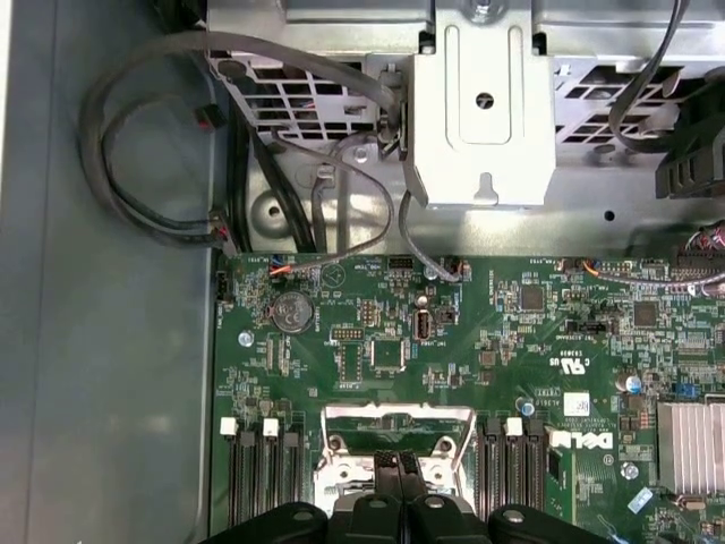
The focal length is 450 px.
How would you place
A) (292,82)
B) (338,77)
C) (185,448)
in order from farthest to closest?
(185,448) > (292,82) > (338,77)

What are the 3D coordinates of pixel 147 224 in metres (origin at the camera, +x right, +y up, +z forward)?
(-0.071, 0.018, 0.149)

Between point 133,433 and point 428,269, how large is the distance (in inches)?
5.81

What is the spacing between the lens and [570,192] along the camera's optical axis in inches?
9.64

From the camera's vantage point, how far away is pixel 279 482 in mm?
222

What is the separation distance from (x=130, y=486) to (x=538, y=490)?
18.2cm

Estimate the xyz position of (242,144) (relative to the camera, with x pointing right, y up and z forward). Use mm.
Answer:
(-65, 73, 246)

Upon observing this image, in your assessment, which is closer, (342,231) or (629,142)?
(629,142)

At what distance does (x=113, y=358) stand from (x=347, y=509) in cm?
9.0

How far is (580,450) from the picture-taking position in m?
0.22

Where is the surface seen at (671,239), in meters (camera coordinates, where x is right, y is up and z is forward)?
(0.169, 0.021, 0.243)

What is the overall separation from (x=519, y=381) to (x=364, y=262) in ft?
0.33

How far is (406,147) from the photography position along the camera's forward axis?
0.558 feet

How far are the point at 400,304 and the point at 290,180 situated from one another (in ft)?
0.30

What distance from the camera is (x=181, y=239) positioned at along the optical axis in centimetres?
16.8

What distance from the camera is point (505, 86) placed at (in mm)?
152

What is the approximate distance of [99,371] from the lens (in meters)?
0.14

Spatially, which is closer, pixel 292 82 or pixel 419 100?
pixel 419 100

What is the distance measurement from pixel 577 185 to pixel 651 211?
4.3 cm

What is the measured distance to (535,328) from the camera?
0.23 m

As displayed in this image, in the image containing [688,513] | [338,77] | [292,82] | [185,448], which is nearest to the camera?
[338,77]

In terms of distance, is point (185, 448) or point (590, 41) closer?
point (590, 41)

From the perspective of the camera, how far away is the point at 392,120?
0.17 meters
